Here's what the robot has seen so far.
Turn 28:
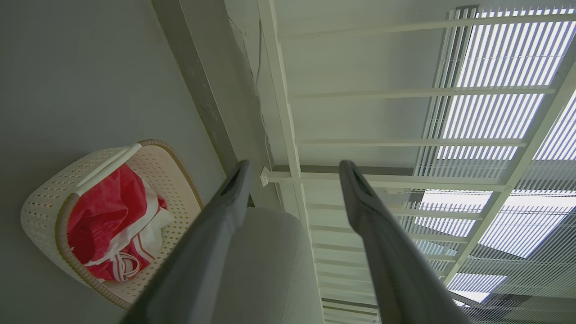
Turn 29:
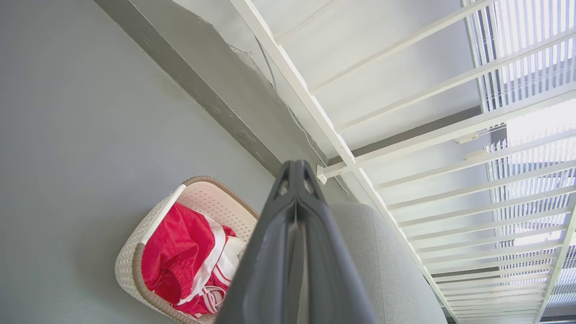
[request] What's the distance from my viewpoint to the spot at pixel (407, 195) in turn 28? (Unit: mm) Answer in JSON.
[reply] {"result_mm": 1084}
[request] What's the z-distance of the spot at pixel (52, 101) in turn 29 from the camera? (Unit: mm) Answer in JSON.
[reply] {"result_mm": 374}
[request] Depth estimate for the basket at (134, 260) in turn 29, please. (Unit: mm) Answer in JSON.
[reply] {"result_mm": 287}
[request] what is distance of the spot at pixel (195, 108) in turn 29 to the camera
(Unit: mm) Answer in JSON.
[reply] {"result_mm": 653}
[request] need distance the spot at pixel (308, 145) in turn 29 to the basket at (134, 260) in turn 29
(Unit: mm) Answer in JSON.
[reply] {"result_mm": 851}
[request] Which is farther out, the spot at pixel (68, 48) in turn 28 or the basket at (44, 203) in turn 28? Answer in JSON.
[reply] {"result": "spot at pixel (68, 48) in turn 28"}
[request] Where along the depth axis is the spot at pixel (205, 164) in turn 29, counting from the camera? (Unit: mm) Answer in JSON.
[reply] {"result_mm": 614}
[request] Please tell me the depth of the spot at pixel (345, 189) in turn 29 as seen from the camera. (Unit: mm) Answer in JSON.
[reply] {"result_mm": 1260}
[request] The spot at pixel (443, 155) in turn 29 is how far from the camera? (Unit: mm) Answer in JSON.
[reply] {"result_mm": 1052}
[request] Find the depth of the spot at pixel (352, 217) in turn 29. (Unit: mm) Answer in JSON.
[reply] {"result_mm": 688}
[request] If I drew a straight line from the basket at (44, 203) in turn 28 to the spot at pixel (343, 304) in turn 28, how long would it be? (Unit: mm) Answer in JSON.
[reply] {"result_mm": 2045}
